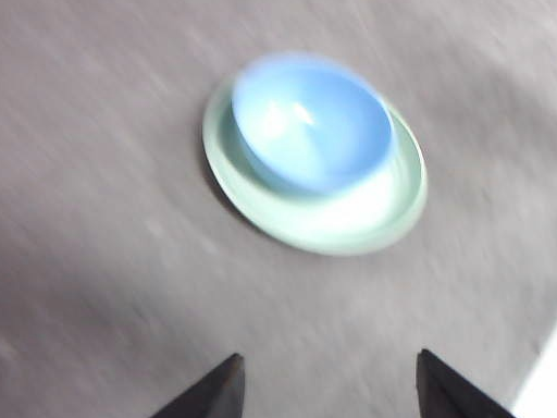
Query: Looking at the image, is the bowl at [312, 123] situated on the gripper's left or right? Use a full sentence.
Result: To grasp the bowl at [312, 123], the jaws have to slide left.
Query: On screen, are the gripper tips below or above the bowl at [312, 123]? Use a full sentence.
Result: The gripper tips appear below the bowl at [312, 123] in the 2D image.
